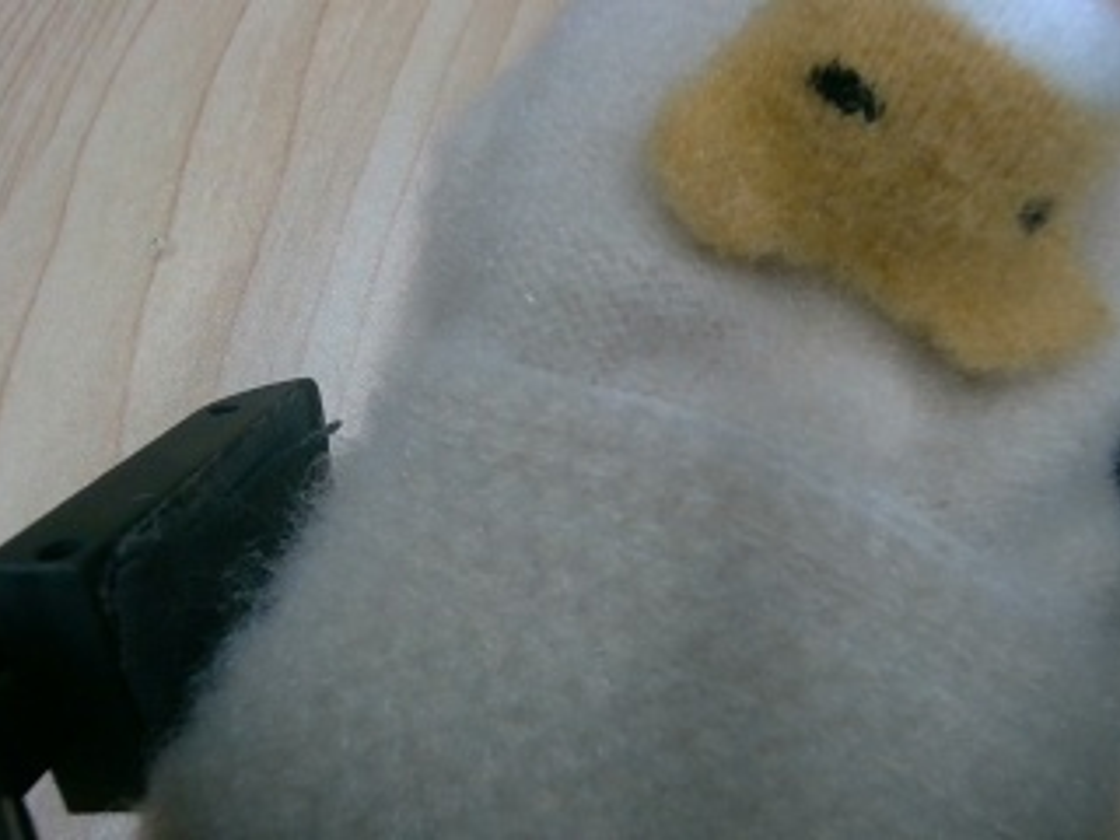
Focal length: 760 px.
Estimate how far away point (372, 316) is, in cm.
10.7
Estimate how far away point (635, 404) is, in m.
0.057
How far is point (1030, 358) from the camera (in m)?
0.061
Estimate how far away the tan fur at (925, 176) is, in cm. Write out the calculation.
Real span ≈ 3.3 cm
Edges: (706, 71), (1072, 246)
Span in the image = sqrt((1072 - 706)^2 + (246 - 71)^2) = 406 px
Distance = focal length * real span / span in the image = 760 * 3.3 / 406 = 6.2 cm
